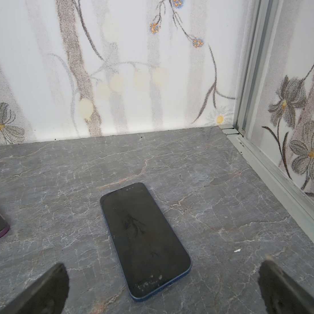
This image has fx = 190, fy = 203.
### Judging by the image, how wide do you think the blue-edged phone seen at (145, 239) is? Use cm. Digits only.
7.0

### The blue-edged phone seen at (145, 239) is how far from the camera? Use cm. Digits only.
23.0

